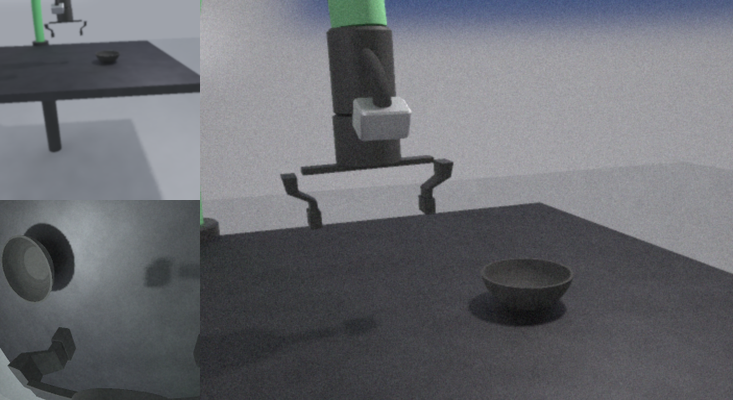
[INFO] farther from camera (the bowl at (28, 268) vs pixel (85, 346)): pixel (85, 346)
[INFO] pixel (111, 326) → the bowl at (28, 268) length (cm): 15.4
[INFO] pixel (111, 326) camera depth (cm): 25.2
